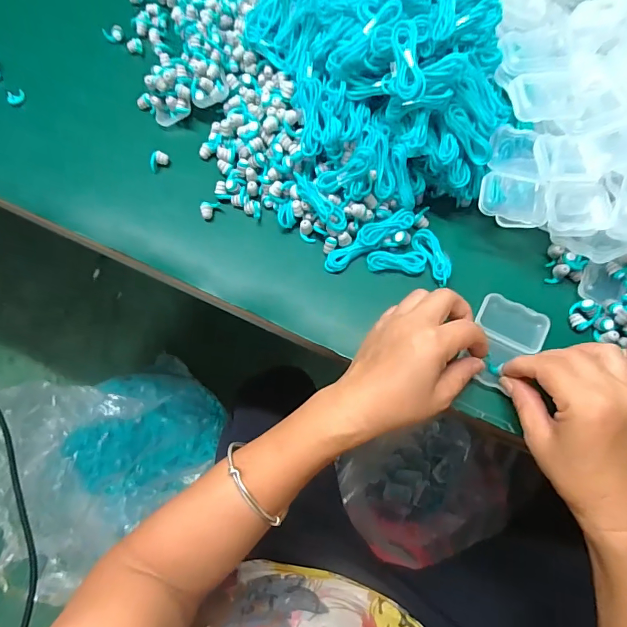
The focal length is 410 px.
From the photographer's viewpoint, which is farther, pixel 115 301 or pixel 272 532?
pixel 115 301

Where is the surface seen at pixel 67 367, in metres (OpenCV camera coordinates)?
(-0.646, 0.146, 1.060)

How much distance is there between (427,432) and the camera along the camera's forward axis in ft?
2.92

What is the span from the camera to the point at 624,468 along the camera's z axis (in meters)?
0.25

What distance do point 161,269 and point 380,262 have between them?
0.19 metres

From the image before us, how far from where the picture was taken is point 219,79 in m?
0.41

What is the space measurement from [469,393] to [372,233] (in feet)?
0.51

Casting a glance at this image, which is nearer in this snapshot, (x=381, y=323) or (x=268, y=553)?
(x=381, y=323)

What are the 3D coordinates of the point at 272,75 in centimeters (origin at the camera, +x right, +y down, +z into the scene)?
(-3.8, -21.2, 40.8)

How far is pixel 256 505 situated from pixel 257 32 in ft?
1.29

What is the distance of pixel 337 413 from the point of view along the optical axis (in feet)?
0.92

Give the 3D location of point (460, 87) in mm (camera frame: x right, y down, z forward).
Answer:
(109, -164, 335)

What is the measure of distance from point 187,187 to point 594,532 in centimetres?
42.0

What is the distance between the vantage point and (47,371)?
104.4cm

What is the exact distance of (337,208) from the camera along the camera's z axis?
35.9cm

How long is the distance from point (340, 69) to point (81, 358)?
3.343ft

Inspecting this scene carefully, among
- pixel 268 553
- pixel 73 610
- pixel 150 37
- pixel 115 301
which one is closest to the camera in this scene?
pixel 73 610

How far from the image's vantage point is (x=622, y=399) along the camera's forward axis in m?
0.25

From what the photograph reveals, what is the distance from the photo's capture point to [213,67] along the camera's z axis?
41.3 centimetres

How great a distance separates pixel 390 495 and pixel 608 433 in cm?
64.8

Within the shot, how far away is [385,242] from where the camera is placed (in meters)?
0.37

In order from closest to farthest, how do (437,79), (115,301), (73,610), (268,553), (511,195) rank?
1. (73,610)
2. (437,79)
3. (511,195)
4. (268,553)
5. (115,301)

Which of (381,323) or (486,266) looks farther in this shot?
(486,266)
